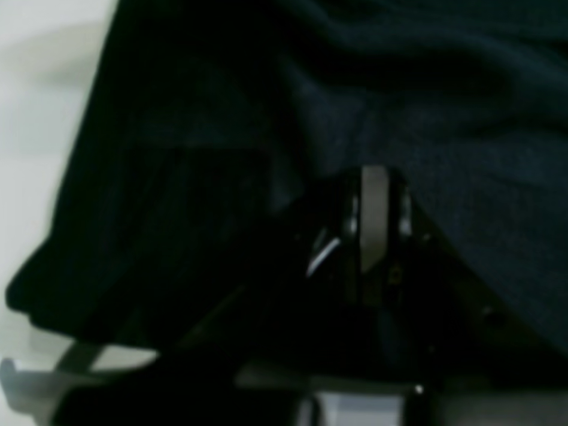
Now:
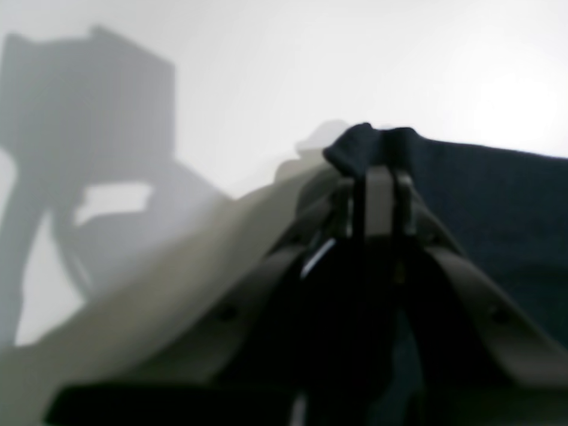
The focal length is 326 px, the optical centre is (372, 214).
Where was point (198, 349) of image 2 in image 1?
on the gripper
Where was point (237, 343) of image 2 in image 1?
on the gripper
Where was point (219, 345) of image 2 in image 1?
on the gripper
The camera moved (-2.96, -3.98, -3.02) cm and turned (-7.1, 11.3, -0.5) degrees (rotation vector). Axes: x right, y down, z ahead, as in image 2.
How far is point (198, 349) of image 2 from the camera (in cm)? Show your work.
In image 1: it moves with the camera, so can't triangulate
Estimated depth ≈ 5.5 cm
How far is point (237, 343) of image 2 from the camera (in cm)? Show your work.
In image 1: it moves with the camera, so can't triangulate
Estimated depth ≈ 5.6 cm
